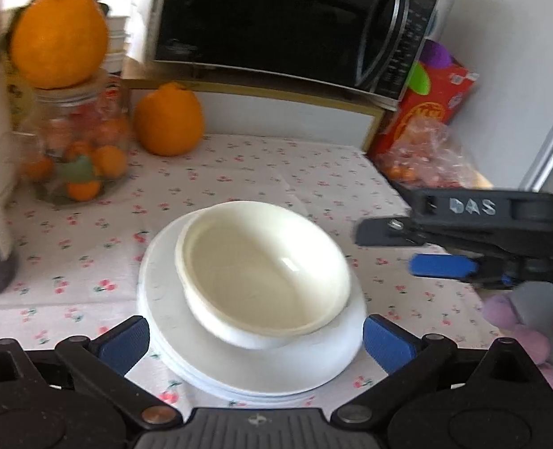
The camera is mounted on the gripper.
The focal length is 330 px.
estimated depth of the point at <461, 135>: 83.4 centimeters
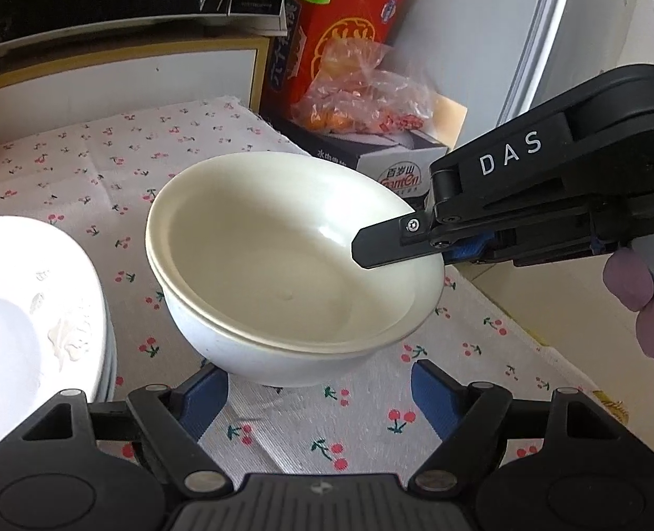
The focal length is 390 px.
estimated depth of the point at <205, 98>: 48.7 centimeters
